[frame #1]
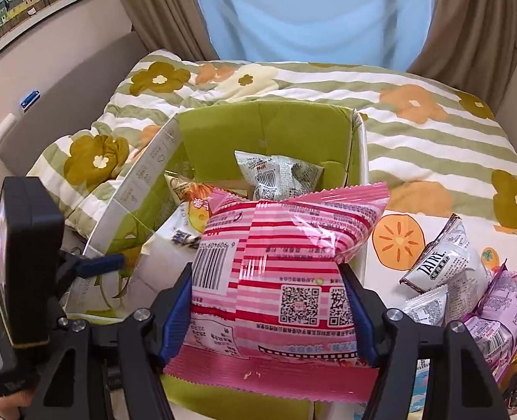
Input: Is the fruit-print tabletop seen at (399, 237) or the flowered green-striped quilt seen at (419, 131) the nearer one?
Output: the fruit-print tabletop
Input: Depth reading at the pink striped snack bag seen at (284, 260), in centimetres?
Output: 9.7 cm
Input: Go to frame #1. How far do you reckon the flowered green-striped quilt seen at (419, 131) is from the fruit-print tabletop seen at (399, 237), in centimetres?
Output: 59.7 cm
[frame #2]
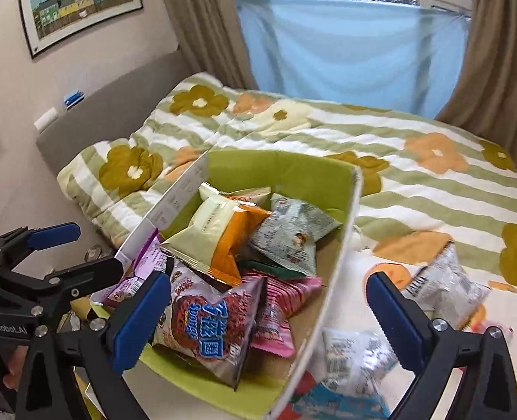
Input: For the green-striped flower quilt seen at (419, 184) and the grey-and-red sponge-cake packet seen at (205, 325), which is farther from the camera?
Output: the green-striped flower quilt
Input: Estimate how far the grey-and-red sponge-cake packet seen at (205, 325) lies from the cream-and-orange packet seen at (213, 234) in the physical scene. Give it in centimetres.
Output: 11.2 cm
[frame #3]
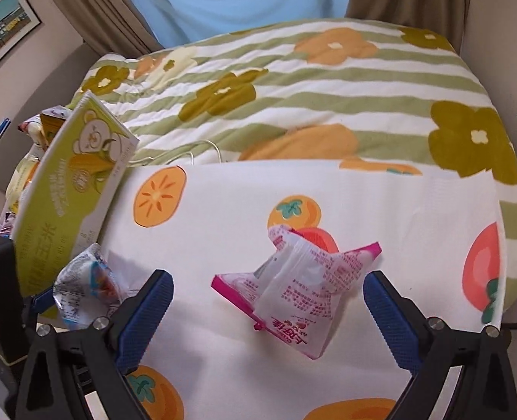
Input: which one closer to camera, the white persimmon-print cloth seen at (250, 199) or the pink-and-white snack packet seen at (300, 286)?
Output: the pink-and-white snack packet
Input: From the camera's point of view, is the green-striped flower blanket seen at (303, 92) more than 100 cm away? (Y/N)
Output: N
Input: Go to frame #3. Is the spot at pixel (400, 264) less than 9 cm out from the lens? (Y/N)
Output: N
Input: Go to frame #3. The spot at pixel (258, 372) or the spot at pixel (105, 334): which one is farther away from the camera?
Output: the spot at pixel (258, 372)
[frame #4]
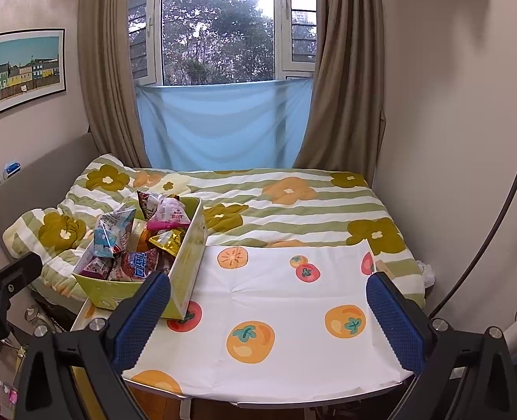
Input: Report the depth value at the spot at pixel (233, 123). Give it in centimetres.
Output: 169.4 cm
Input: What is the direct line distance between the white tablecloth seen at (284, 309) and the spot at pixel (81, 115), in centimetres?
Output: 196.5 cm
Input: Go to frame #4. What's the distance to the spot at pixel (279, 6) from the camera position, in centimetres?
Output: 120.0 cm
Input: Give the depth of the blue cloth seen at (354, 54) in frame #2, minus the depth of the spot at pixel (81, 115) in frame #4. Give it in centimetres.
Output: -28.8 cm
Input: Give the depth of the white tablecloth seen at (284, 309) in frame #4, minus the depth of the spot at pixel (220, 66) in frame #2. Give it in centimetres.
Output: -81.3 cm
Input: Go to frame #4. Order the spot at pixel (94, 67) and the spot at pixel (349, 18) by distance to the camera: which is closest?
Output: the spot at pixel (349, 18)
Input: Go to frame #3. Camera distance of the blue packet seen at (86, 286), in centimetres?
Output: 16.6 cm
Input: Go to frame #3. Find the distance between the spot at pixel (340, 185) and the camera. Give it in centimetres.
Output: 21.7 cm
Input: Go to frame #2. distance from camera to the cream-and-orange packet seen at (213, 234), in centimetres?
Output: 28.0 cm
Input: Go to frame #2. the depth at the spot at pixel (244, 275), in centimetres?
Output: 27.4 cm
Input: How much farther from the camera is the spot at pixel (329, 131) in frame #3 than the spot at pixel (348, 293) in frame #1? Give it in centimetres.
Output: 41.4 cm
